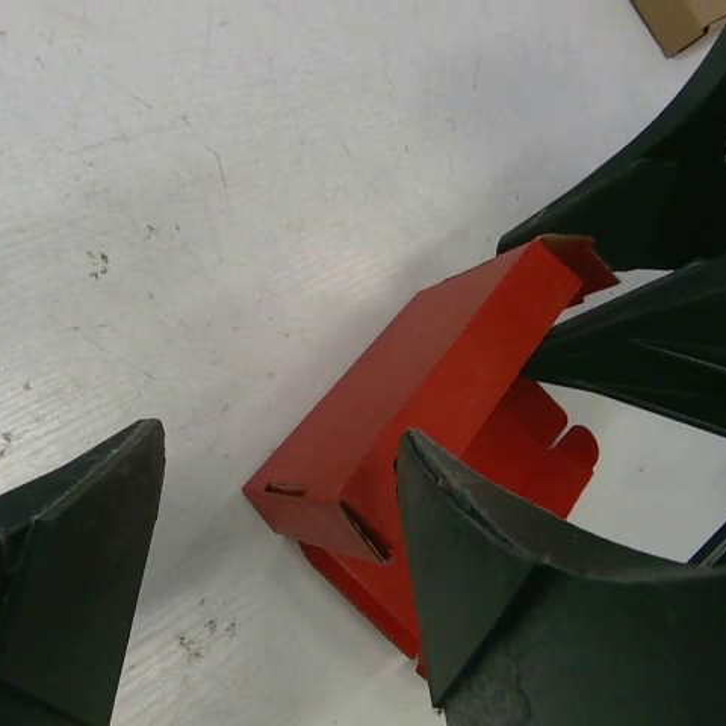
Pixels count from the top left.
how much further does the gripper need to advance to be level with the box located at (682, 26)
35.3 cm
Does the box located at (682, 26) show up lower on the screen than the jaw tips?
No
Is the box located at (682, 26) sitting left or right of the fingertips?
Right
